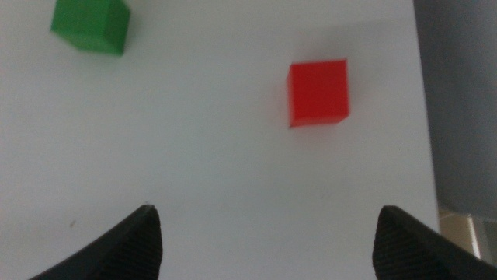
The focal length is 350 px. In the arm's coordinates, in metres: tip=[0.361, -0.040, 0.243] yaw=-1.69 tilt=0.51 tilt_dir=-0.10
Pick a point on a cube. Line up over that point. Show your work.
Cube: at (90, 22)
Going straight down, the gripper lands at: (257, 211)
Offset right in the image ≈ -0.154 m
Offset up in the image ≈ 0.173 m
Image right, in the arm's axes = (cos(yaw), sin(yaw)) = (cos(-1.69), sin(-1.69)) = (-0.119, -0.993)
Image up, in the arm's axes = (-sin(yaw), cos(yaw)) = (0.993, -0.119)
Move = offset right * image right + offset up * image up = -0.154 * (-0.119, -0.993) + 0.173 * (0.993, -0.119) = (0.190, 0.132) m
Target = tip + move = (0.361, -0.040) + (0.190, 0.132) = (0.551, 0.092) m
Distance to move = sqrt(0.190^2 + 0.132^2) = 0.231 m
Lined up before the move (within 0.02 m)? 0.231 >= 0.02, so no
